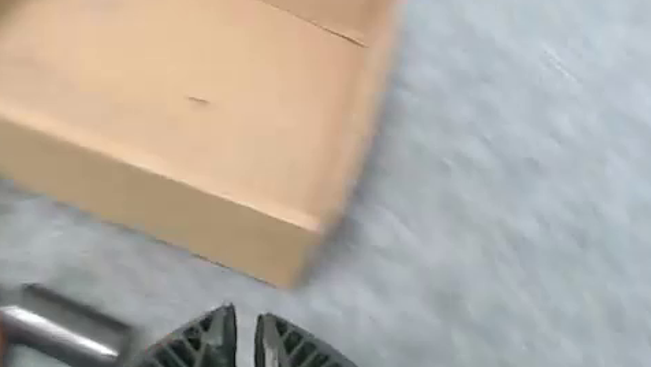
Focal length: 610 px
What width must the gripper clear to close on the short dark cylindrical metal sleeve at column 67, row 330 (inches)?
0.7 inches

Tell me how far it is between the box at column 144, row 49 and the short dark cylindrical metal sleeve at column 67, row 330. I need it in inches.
6.0 inches

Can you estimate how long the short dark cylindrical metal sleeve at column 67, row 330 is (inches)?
1.5 inches

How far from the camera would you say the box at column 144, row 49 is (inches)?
11.5 inches

